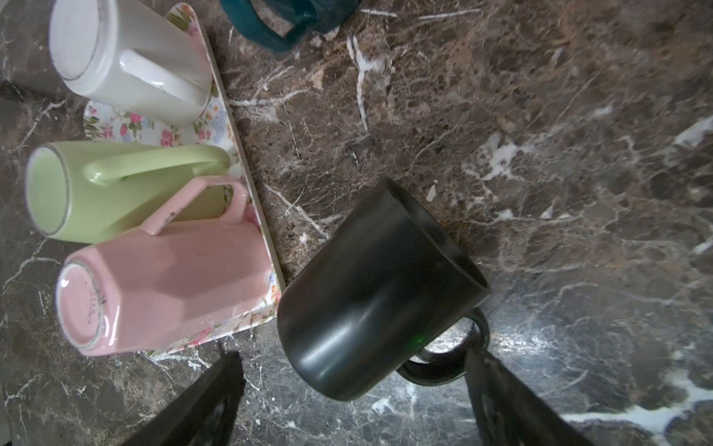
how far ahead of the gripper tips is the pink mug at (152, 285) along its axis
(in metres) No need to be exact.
0.04 m

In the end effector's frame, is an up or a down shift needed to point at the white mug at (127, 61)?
up

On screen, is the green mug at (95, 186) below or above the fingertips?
above

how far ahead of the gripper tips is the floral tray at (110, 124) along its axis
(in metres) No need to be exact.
0.26 m

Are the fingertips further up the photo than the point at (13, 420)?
yes

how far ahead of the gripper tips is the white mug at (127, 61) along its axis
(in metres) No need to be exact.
0.15 m

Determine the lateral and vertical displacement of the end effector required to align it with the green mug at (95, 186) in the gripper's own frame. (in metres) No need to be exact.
left by 0.17 m and up by 0.04 m

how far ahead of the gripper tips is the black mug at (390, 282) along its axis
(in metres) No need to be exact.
0.03 m

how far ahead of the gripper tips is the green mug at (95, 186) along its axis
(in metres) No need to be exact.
0.09 m

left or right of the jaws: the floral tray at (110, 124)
left

